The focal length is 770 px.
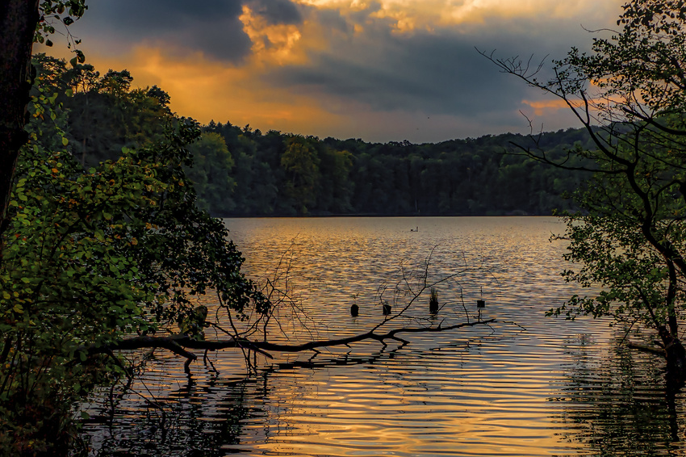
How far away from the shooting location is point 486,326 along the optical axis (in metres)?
27.1

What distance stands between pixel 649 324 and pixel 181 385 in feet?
37.1

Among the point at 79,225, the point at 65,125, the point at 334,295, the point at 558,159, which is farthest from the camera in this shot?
the point at 65,125

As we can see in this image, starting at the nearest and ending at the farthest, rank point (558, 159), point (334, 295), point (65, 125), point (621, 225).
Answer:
point (558, 159) < point (621, 225) < point (334, 295) < point (65, 125)

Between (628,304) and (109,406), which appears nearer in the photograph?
(109,406)

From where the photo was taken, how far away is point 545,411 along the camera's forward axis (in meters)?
14.7

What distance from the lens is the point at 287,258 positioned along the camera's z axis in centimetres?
5573

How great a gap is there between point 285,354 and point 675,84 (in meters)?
12.2

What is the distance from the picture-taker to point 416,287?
3955 cm

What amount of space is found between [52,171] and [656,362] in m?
16.4

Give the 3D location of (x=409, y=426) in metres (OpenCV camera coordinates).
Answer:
(1.19, 3.42, 13.66)

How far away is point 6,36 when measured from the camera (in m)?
8.43

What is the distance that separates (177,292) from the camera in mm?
16647

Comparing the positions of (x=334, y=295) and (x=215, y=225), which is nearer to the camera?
(x=215, y=225)

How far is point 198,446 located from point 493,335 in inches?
574

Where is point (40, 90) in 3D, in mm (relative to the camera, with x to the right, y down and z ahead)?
(-4007, -1856, 10491)

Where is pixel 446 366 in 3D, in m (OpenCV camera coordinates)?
(2.71, 3.52, 20.04)

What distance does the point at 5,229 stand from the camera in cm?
934

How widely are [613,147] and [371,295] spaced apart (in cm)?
2099

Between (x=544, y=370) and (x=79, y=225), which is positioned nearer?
(x=79, y=225)

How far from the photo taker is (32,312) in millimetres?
9981

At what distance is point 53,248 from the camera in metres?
10.2

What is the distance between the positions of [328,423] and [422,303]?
20.0 m
